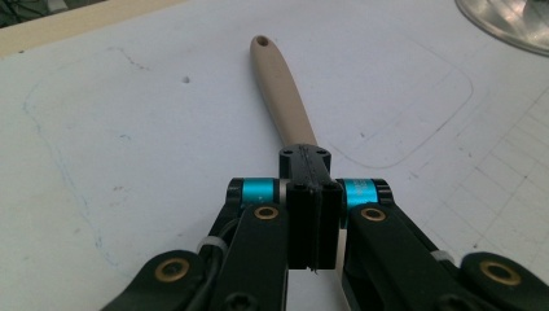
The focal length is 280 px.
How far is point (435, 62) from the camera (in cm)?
23.5
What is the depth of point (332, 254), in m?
0.08
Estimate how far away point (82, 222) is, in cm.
14.1
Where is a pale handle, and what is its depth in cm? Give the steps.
Location: (273, 75)
Opposite edges: (264, 99), (295, 87)
Size in pixels = sqrt((295 - 264)^2 + (99 - 87)^2) = 33 px
Physical size: about 2.2 cm
Depth = focal length * physical size / size in pixels = 280 * 2.2 / 33 = 18.7 cm
